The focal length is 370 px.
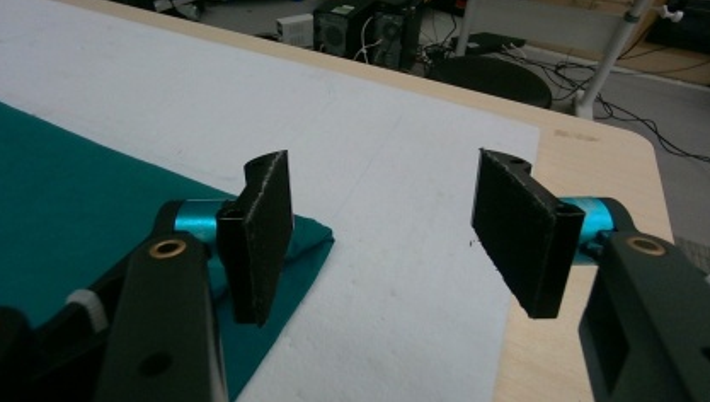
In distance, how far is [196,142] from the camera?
31.5 centimetres

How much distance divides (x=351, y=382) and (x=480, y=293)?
3.67 inches

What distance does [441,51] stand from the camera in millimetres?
2010

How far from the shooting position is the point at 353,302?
0.215m

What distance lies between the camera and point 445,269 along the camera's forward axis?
0.765 feet

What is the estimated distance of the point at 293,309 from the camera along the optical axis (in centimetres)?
20.7

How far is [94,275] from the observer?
214 mm

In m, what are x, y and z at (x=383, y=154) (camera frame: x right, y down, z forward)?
(0.024, -0.040, 0.315)

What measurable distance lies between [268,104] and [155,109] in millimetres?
105

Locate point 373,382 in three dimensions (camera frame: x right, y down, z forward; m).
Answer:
(0.009, 0.090, 0.183)

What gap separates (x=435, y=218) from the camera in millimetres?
264

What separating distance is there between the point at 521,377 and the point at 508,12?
170.8 centimetres

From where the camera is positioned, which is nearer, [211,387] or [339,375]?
[211,387]

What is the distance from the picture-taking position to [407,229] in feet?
0.841

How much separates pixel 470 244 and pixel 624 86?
2215mm

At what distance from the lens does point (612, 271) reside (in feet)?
0.225

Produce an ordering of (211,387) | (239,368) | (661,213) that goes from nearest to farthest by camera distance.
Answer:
(211,387)
(239,368)
(661,213)

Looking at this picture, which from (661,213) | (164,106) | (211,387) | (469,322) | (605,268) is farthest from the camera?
(164,106)

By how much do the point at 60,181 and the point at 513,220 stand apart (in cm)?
31.1

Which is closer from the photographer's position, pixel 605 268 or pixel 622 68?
pixel 605 268

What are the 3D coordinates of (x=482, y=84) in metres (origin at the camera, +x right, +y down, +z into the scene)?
(0.315, -0.288, 0.910)

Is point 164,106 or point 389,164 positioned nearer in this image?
point 389,164

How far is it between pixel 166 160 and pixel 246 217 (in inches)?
10.06
